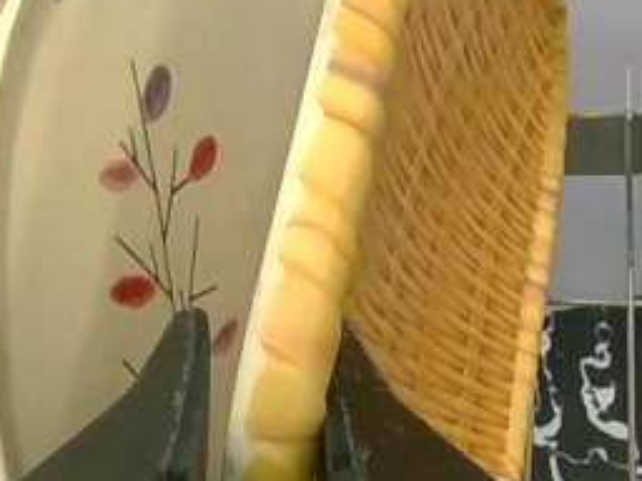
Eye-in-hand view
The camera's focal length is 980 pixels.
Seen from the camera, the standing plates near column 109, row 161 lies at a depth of 0.181 m.
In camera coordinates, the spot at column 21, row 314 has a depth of 0.152 m.
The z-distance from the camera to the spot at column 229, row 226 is 0.220 m.
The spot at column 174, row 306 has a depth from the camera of 0.196 m.
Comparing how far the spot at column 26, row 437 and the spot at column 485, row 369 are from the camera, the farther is the spot at column 485, row 369.
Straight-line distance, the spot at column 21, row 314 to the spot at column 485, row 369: 0.147 m.
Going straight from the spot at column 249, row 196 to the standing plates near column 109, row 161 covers 0.055 m.
